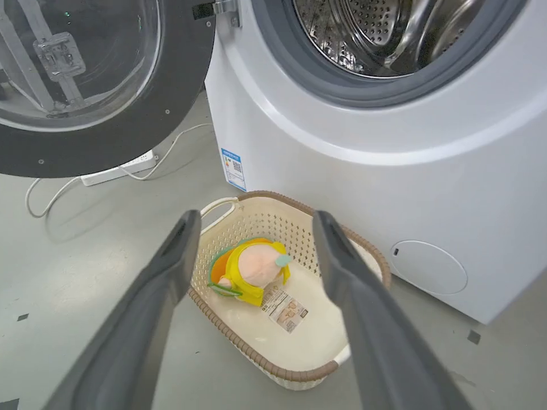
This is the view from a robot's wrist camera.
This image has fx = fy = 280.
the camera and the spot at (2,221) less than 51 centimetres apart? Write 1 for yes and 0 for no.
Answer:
0
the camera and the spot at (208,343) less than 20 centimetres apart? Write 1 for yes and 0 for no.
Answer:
0
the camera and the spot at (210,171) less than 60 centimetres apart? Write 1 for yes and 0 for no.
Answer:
0
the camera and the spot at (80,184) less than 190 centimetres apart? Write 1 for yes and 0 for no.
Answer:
1
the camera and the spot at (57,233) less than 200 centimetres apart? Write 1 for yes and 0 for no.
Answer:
1
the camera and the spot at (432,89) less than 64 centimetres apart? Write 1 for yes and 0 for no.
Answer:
1
